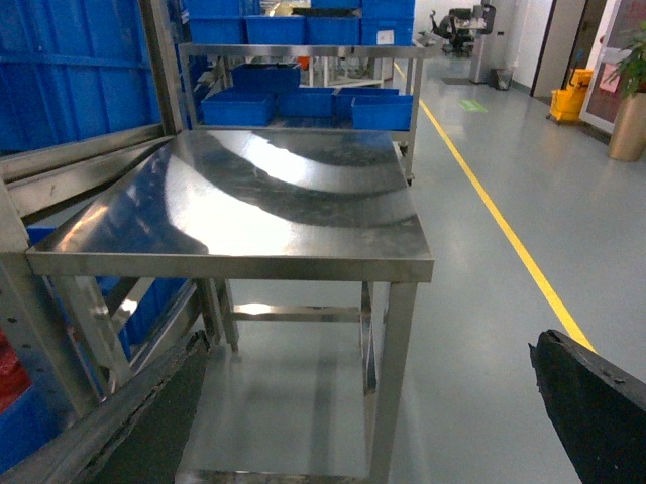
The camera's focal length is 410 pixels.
the point at (237, 167) vs the point at (617, 420) closest ... point at (617, 420)
the point at (626, 408) vs the point at (208, 321) nearer camera ... point at (626, 408)
viewer distance to the point at (267, 151) (millimeters) ... 928
distance from the point at (579, 418) to the point at (267, 151) (millimeters) ... 905
the point at (579, 418) distance from lens (millimeters) ... 83
viewer distance to the point at (134, 154) (millimeters) ... 844
the point at (237, 167) ↔ the point at (626, 408) distance (millimeters) ... 817
